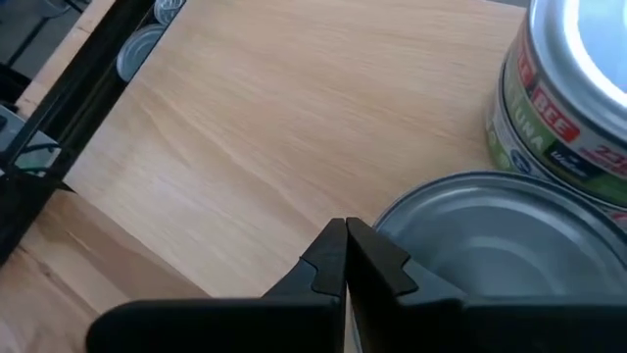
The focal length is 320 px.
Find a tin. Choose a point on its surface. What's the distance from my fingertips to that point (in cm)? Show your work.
Where the fingertips would meet: at (350, 231), depth ≈ 10.9 cm
Tin: at (140, 43), depth ≈ 41.6 cm
Forward = object depth - fingertip depth = 41.6 - 10.9 = 30.7 cm
Right of the fingertips ≈ -24.7 cm
Down from the fingertips ≈ -19.5 cm
Straight-line distance = sqrt(forward^2 + right^2 + down^2) = sqrt(30.7^2 + (-24.7)^2 + (-19.5)^2) = 44.0 cm
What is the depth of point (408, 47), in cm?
32.2
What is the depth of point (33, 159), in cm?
38.5
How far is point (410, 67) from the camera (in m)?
0.315
